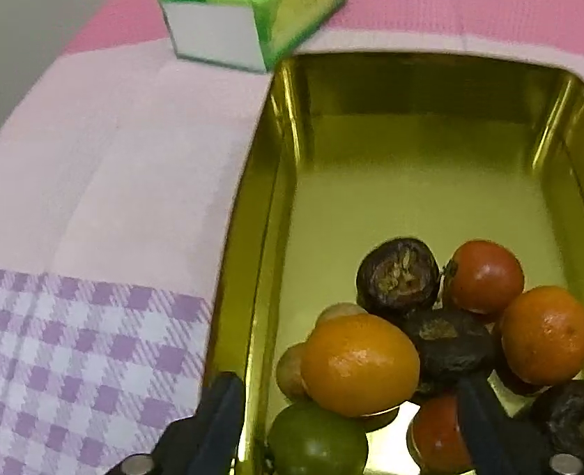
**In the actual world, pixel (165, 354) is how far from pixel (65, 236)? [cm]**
Best guess: 11.1 cm.

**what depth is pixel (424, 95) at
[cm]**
Depth: 23.4 cm.

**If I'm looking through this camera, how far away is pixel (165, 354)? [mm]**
Looks like 190 mm.

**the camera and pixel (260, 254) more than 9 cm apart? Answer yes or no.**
Yes.

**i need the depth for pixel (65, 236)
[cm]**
24.1 cm from the camera.

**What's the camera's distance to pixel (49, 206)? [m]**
That's 0.260 m.

